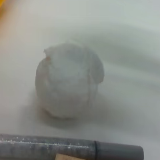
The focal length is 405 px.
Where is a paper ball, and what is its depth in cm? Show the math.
Pixel: (69, 78)
Edges: (51, 115), (82, 45)
Size in the image = sqrt((82 - 51)**2 + (115 - 45)**2) = 77 px
True size ~ 5.5 cm
Depth = focal length * true size / size in the image = 405 * 5.5 / 77 = 28.9 cm
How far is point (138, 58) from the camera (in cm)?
40.6
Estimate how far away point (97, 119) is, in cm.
30.7
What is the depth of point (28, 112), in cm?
29.8
